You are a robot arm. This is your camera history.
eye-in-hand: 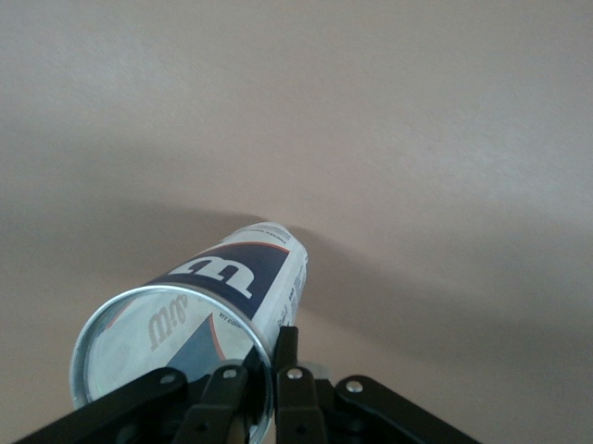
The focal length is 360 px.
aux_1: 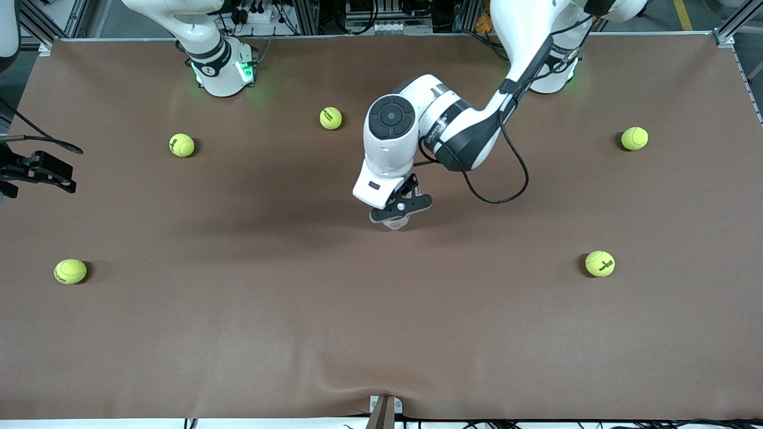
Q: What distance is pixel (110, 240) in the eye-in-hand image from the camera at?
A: 0.352m
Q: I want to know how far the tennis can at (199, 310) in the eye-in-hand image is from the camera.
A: 0.202m
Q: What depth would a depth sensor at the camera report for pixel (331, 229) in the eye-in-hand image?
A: 0.347m
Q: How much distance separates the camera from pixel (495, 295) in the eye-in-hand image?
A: 0.357m
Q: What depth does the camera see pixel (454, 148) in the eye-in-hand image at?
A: 0.332m
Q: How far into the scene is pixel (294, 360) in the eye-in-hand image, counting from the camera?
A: 0.132m
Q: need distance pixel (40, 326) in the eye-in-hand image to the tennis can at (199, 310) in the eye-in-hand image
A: 0.277m
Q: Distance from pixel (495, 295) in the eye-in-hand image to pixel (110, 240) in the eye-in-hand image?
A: 0.386m
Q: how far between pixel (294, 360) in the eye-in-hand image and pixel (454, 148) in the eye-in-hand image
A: 0.276m
